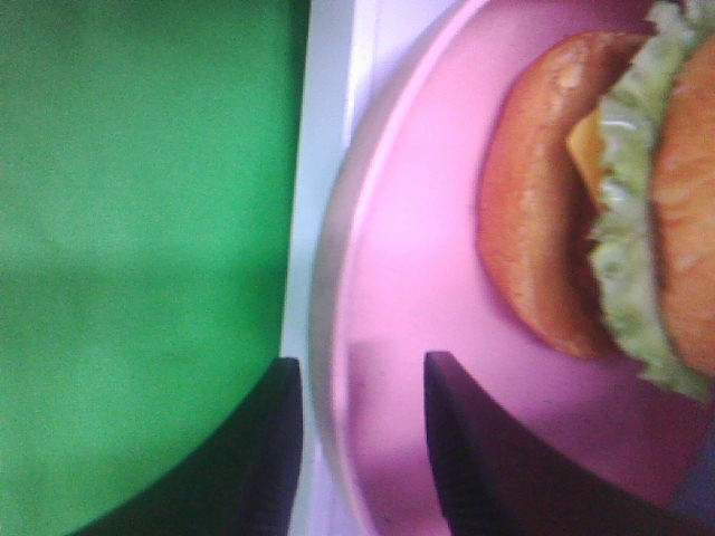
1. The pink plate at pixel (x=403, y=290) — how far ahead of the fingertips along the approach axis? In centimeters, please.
About 6.2 centimeters, forward only.
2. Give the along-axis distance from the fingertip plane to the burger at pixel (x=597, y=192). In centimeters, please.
Still 5.7 centimeters.
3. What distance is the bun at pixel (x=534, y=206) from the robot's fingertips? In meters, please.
That's about 0.091 meters.
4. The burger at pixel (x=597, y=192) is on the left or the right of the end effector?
Pretty sure it's right.
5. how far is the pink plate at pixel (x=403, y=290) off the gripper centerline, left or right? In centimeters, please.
About 1.6 centimeters right.
